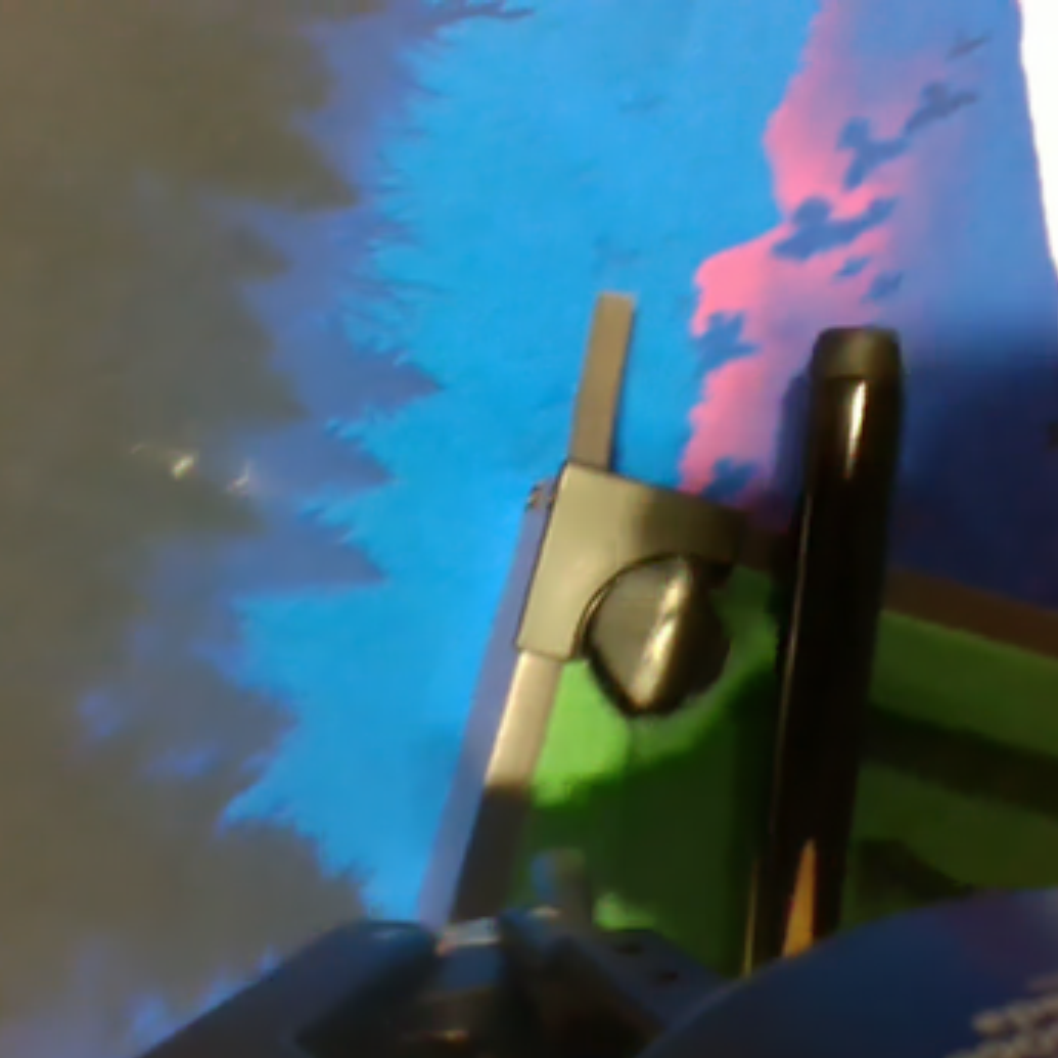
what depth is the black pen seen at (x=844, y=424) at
about 25.9 centimetres
